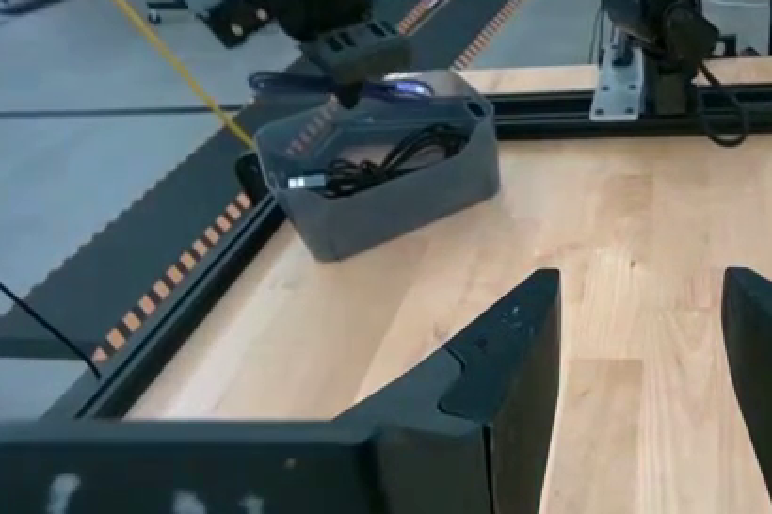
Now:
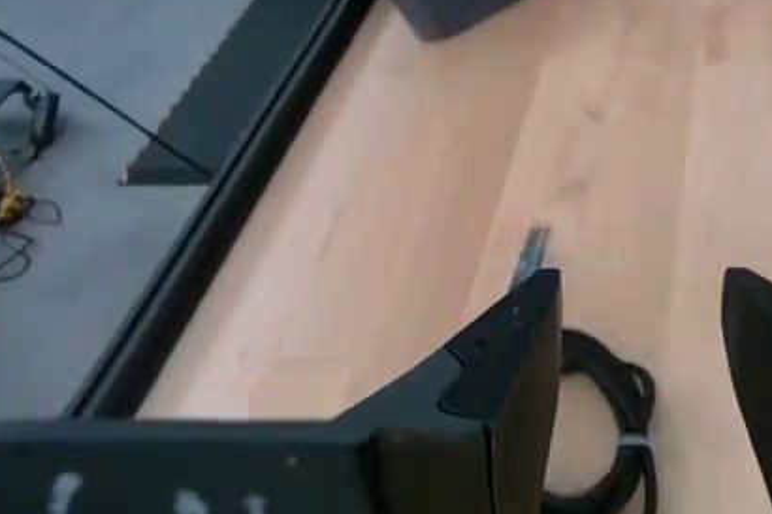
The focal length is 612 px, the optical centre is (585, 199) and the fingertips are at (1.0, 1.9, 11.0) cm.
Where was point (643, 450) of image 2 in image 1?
out of view
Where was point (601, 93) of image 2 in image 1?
[449, 315]
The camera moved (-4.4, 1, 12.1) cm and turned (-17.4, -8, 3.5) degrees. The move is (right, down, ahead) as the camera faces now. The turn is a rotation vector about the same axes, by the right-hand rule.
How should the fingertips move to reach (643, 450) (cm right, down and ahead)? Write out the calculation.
Same point in image 1: out of view, so can't triangulate
Depth: about 21.6 cm
Right of the camera = (x - centre x) * depth / focal length = (643 - 585) * 21.6 / 612 = 2.0 cm
Down from the camera = (y - centre y) * depth / focal length = (450 - 199) * 21.6 / 612 = 8.9 cm
From the fingertips = (right, down, depth) - fingertips = (2.0, 8.9, 21.6) - (1.0, 1.9, 11.0) = (1.0, 7.0, 10.6) cm
Between the fingers? no
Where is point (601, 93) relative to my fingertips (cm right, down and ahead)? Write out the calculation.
Same point in image 1: (449, 315)
Lens distortion: small
With the camera's turn undone = (449, 315) rotated by (17.4, 8, -3.5) degrees = (540, 132)
Disparity in x = 540 - 601 = -61 px
Pixels from centre = 540 - 585 = -45 px
Depth = (focal length * move right - pixels from centre * move ahead) / disparity = (612 * (-4.4) - (-45) * 12.1) / (-61) = (-2692.8 - (-544.5)) / (-61) = -2148.3 / (-61) = 35.2 cm
Right of the camera = (x - centre x) * depth / focal length = (601 - 585) * 35.2 / 612 = 0.9 cm
Down from the camera = (y - centre y) * depth / focal length = (93 - 199) * 35.2 / 612 = -6.1 cm
From the fingertips = (right, down, depth) - fingertips = (0.9, -6.1, 35.2) - (1.0, 1.9, 11.0) = (-0.1, -8.0, 24.2) cm
Between the fingers? no
